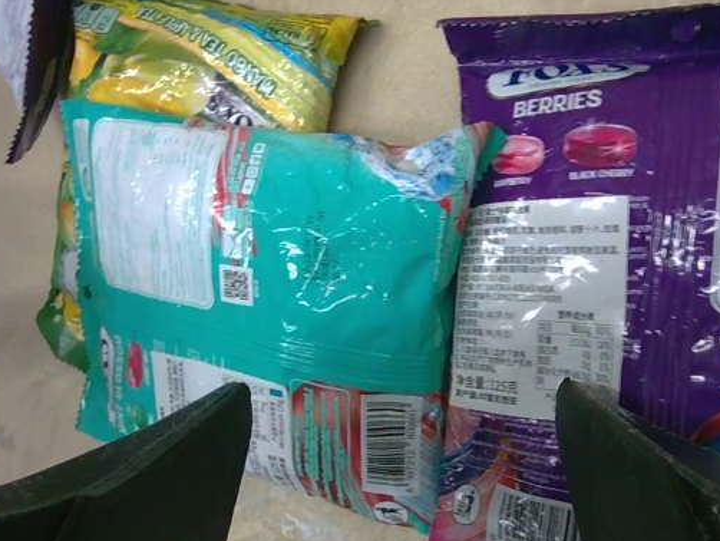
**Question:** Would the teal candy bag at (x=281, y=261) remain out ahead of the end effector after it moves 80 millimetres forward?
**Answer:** no

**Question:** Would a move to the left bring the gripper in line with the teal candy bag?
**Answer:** yes

